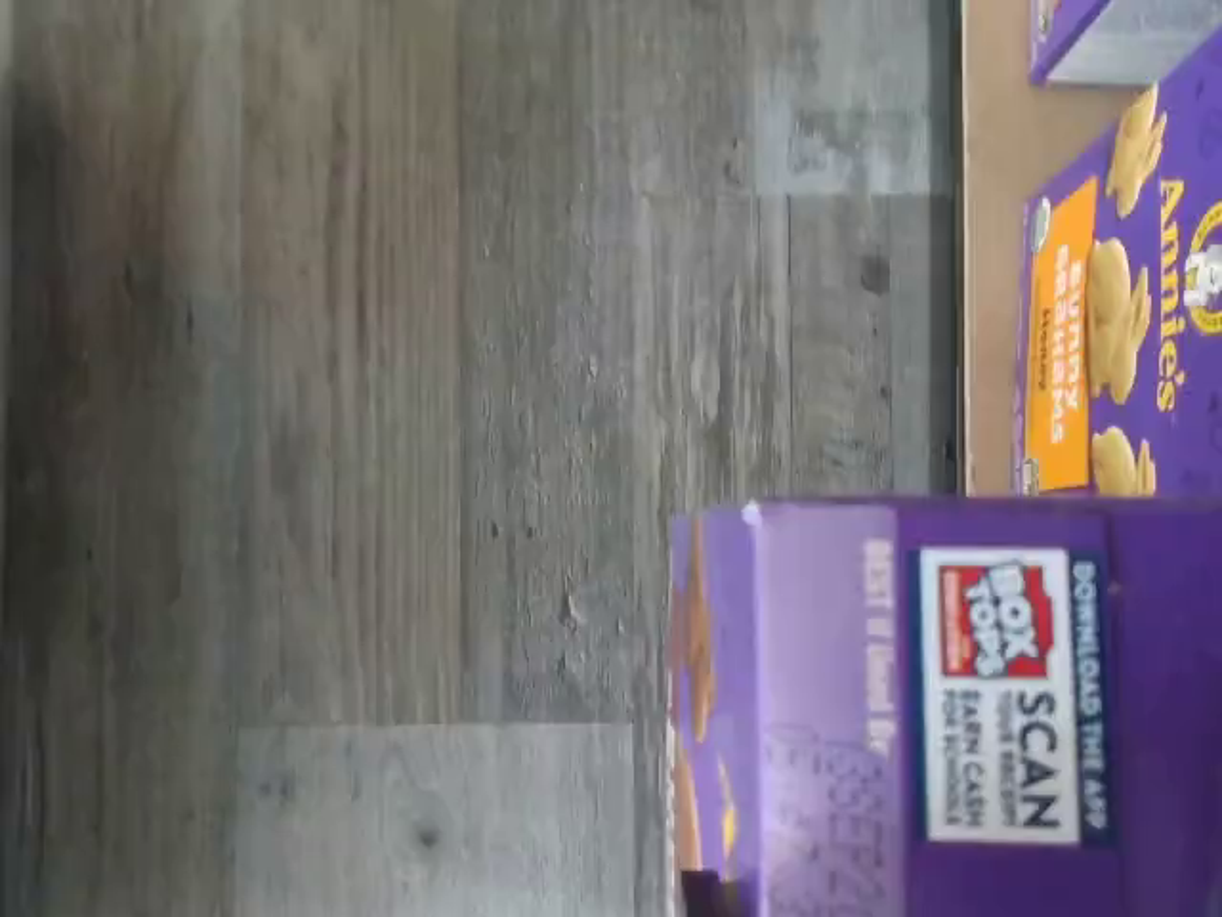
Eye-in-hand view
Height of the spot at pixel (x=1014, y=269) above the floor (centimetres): 7.2
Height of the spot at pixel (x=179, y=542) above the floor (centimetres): 0.0
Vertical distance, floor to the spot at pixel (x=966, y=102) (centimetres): 6.8
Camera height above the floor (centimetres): 53.9
